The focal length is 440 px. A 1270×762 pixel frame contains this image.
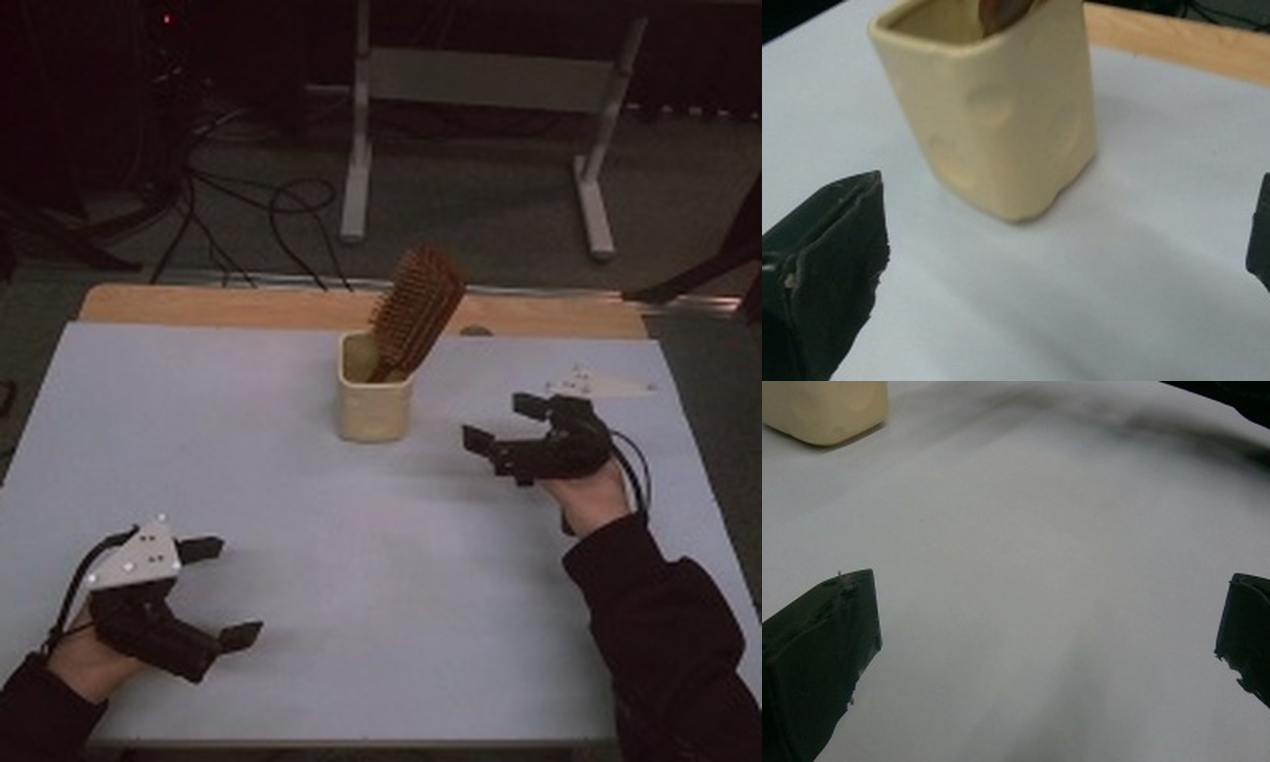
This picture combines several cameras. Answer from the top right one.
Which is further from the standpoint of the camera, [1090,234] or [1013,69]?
[1090,234]

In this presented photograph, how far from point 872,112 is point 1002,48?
0.22 metres

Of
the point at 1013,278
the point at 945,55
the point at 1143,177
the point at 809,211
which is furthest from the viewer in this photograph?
the point at 1143,177

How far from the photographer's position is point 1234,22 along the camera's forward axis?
1441 mm

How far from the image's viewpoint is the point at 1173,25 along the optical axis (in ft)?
1.28

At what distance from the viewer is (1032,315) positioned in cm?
20.6

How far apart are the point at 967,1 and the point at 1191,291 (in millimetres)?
187

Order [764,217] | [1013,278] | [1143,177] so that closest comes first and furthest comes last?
[1013,278], [1143,177], [764,217]

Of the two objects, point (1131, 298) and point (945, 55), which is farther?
point (1131, 298)

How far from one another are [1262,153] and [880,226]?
0.752 feet

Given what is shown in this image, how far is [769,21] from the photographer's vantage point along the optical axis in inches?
42.30

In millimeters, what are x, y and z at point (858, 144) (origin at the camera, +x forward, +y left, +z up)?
(328, 117, 34)

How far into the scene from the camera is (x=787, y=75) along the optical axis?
1.421 feet

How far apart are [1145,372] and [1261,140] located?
15.3 centimetres

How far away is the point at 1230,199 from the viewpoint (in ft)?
0.74

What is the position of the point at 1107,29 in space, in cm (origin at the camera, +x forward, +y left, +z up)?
(40.7, -8.6, 15.2)

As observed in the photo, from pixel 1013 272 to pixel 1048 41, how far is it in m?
0.11

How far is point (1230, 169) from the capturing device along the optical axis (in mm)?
240

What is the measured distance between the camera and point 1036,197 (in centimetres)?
22.9

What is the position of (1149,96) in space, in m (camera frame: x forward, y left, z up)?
(0.297, -0.091, 0.064)

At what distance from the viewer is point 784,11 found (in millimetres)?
1091

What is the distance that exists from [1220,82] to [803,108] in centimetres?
33.6
